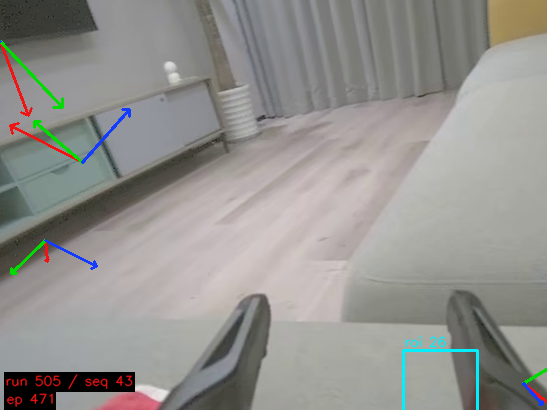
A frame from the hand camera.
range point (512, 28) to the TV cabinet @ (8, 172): 2.53 meters
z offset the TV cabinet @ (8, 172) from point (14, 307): 0.35 meters
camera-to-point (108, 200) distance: 2.89 meters
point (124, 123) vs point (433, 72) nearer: point (124, 123)
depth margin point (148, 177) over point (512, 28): 0.83 meters
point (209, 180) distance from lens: 2.68 meters
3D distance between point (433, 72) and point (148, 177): 2.23 meters
